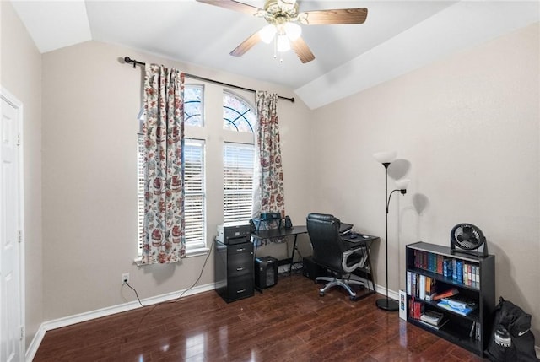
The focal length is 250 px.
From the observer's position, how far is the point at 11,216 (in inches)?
71.9

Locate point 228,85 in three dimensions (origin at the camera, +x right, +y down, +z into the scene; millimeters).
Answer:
(-608, -1389, 3609)

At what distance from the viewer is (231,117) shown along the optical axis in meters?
3.81

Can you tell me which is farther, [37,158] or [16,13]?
[37,158]

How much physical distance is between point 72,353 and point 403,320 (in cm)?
320

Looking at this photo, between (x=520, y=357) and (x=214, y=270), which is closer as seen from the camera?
(x=520, y=357)

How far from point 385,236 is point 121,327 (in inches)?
128

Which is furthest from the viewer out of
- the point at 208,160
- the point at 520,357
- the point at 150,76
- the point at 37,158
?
the point at 208,160

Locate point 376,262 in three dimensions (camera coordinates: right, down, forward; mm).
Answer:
(1476, 1120, 3426)

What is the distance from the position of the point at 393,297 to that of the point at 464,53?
9.55 ft

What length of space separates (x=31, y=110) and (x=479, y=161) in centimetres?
425

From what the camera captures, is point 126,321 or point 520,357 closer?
point 520,357

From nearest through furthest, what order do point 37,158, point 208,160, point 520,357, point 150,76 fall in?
point 520,357
point 37,158
point 150,76
point 208,160

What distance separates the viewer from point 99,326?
8.41 feet

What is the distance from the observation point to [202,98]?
3.52m

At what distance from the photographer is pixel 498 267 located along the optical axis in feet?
7.65

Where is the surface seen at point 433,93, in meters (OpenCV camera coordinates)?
(1.85, -1.00, 2.81)

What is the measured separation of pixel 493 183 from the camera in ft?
7.73

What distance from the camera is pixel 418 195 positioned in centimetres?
294

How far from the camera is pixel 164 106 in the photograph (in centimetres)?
297

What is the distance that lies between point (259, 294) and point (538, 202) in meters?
3.00

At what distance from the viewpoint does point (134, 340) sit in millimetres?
2332

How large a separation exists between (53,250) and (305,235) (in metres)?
3.39
